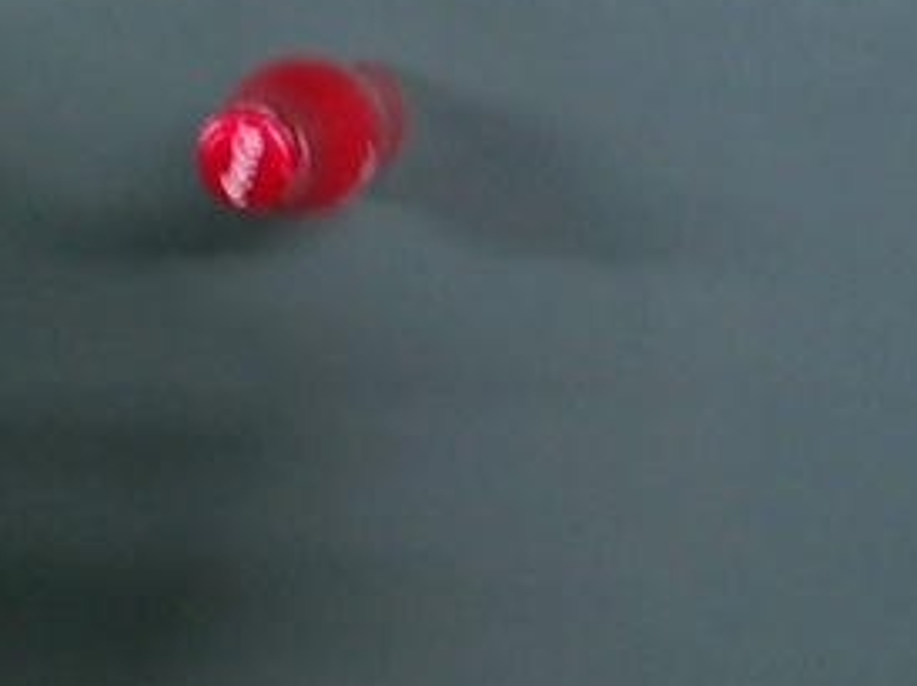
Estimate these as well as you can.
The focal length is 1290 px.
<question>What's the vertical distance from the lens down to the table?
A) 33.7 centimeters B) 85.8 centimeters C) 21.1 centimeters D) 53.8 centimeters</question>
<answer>D</answer>
